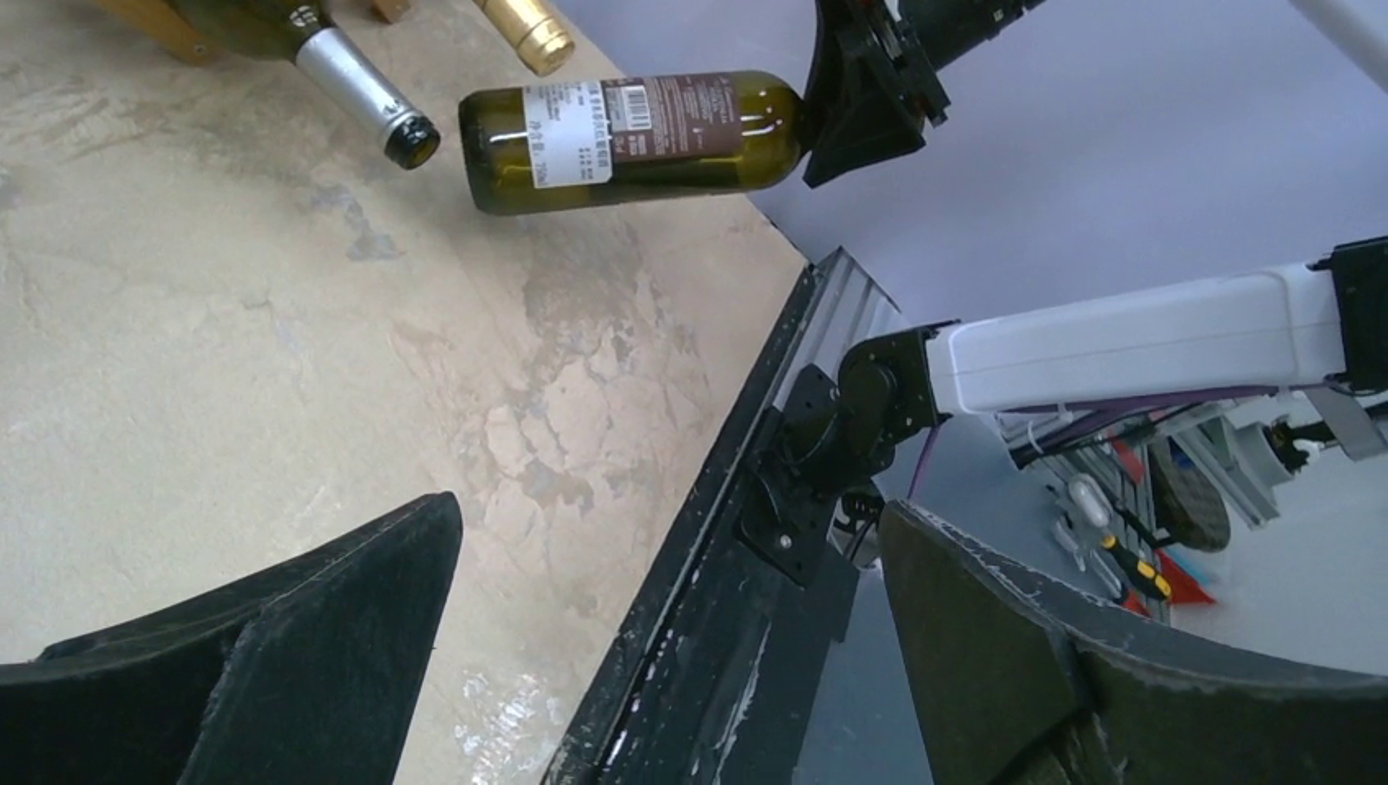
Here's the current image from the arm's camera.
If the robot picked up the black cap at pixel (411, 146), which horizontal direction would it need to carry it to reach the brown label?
Right.

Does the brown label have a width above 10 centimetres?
Nope.

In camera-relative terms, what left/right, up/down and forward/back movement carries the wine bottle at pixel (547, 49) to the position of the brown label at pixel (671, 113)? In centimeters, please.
Right by 6.4 centimetres / down by 1.7 centimetres / forward by 4.1 centimetres.

